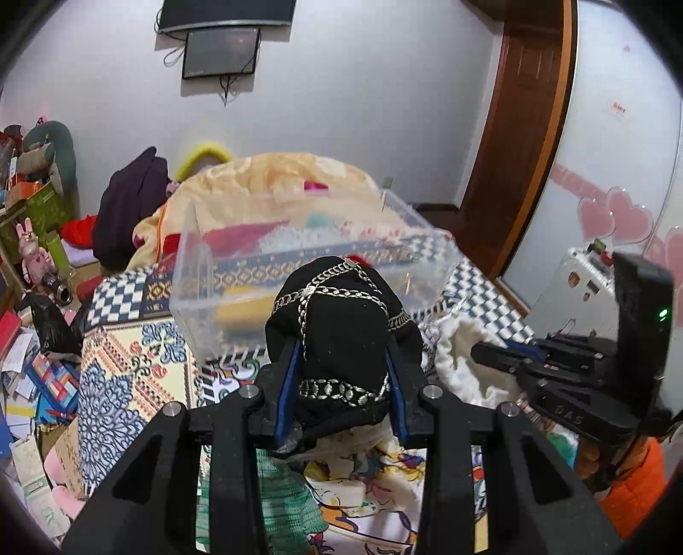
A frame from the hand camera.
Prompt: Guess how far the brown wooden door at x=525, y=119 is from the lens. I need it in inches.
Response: 55.2 inches.

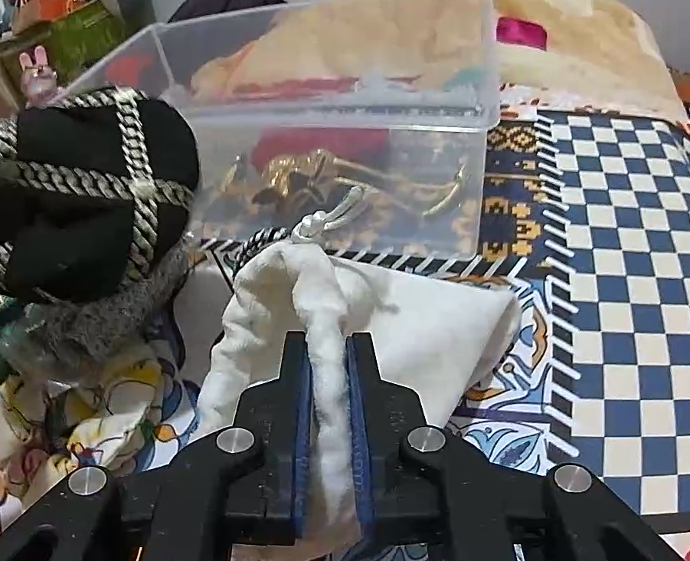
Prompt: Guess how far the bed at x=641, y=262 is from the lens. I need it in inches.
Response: 7.3 inches.

